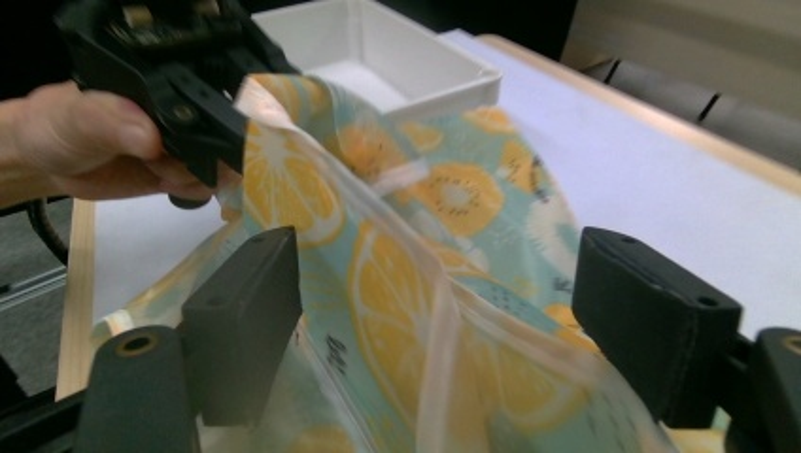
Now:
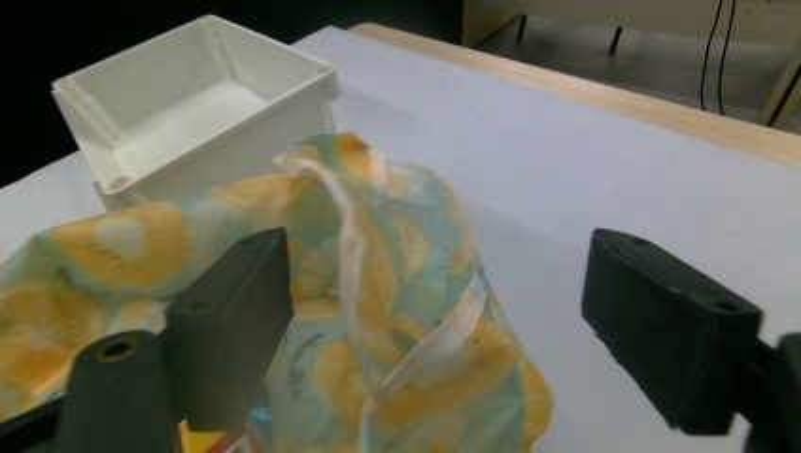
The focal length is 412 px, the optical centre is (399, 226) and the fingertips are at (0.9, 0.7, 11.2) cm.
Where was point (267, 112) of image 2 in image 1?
[421, 105]
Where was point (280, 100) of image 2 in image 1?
[440, 96]
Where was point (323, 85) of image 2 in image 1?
[487, 90]
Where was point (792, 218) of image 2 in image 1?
out of view
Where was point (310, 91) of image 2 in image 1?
[472, 93]
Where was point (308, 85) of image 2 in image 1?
[474, 87]
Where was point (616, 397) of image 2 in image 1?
out of view
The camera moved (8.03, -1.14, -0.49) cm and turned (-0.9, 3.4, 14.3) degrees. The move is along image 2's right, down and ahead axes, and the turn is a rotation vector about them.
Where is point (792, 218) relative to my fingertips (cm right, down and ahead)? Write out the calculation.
Match in image 1: out of view, so can't triangulate
Depth by eye ~ 24.8 cm
Right of the camera ~ 23.9 cm
Down from the camera ~ -0.5 cm
Offset = (right, down, depth) - fingertips = (23.9, -0.5, 24.8) - (0.9, 0.7, 11.2) = (23.0, -1.2, 13.6) cm
Would the fingertips close on that exact spot? no
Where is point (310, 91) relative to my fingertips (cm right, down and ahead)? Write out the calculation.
Match in image 1: (472, 93)
Lens distortion: small
Corrected for the turn = (472, 93) rotated by (0.9, -3.4, -14.3) degrees = (412, 76)
Parallax in x = 412 - 310 = 102 px
Pixels from centre = 412 - 399 = 13 px
Depth = (focal length * move right - pixels from centre * move ahead) / parallax = (412 * 8.03 - 13 * (-0.49)) / 102 = (3308.36 - (-6.37)) / 102 = 3314.73 / 102 = 32.5 cm
Right of the camera = (x - centre x) * depth / focal length = (310 - 399) * 32.5 / 412 = -7.0 cm
Down from the camera = (y - centre y) * depth / focal length = (91 - 226) * 32.5 / 412 = -10.6 cm
Offset = (right, down, depth) - fingertips = (-7.0, -10.6, 32.5) - (0.9, 0.7, 11.2) = (-7.9, -11.3, 21.3) cm
Would the fingertips close on that exact spot? no
